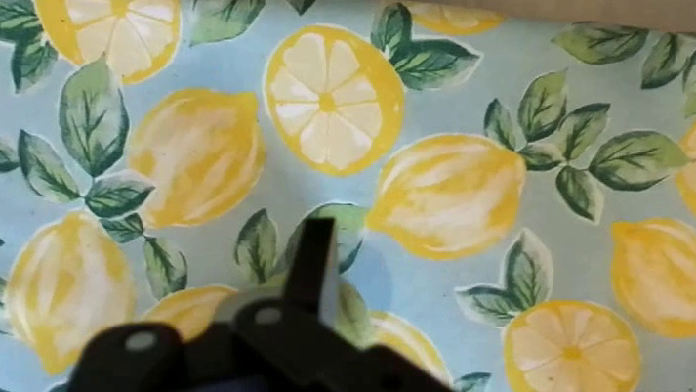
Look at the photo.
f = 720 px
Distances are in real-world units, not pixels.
A straight line from pixel column 665, row 99 to pixel column 665, row 123 would be 13 millimetres long.
A straight line from pixel column 24, row 53 to pixel column 74, row 54 would be 27 millimetres long.
A straight line from pixel column 427, row 256 to pixel column 134, row 241 would be 161 millimetres long.
The camera depth at pixel column 342, row 285 is 403 millimetres.
